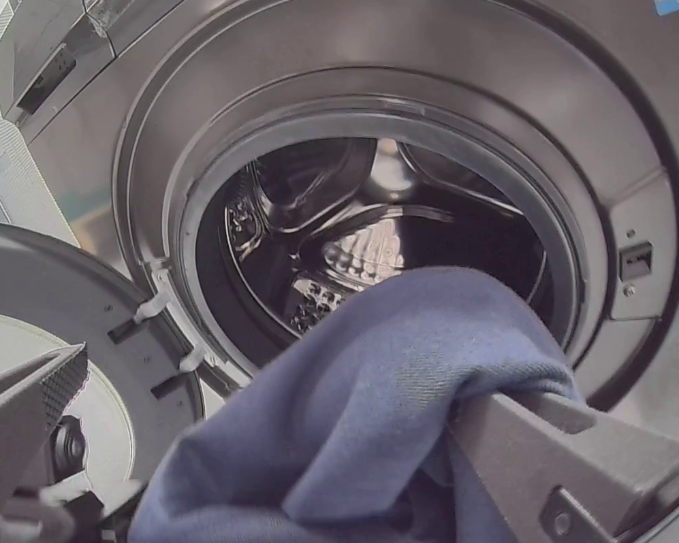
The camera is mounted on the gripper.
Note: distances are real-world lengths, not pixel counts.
Question: how far between point (188, 362) and point (114, 282)
Answer: About 0.116 m

Question: Please report the distance between the lens and point (176, 205).
Answer: About 0.261 m

Question: what's the gap in depth from point (76, 196) to point (188, 362)
Answer: About 0.067 m

Question: Between point (559, 227) and point (176, 205), how far is it?
Answer: About 0.266 m

Question: So how far away from us is point (114, 282) in this picture?
Answer: About 0.291 m

Question: How far away from the viewer does point (296, 254) sit?
Answer: About 0.625 m

Question: Distance of point (559, 227) from the lens?
Answer: About 0.196 m

